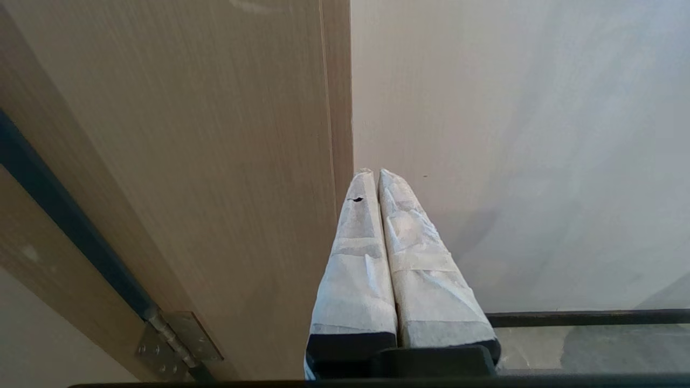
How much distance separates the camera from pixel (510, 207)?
Approx. 20.9 in
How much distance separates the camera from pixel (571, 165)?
Approx. 18.7 in
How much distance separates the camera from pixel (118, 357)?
Approx. 14.2 in
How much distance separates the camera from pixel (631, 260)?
Approx. 24.8 in
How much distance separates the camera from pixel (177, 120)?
Approx. 9.5 in
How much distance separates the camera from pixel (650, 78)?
Approx. 15.4 in
